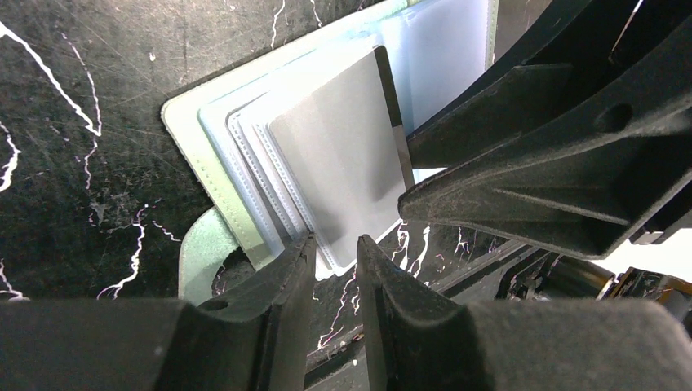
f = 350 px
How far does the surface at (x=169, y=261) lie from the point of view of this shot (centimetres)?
~13 cm
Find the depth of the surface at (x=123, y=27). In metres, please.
~0.09 m
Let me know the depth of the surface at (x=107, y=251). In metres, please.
~0.11 m
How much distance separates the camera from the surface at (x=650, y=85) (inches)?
~4 in
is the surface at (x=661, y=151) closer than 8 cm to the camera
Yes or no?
No
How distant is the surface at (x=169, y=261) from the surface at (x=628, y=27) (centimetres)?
~17 cm
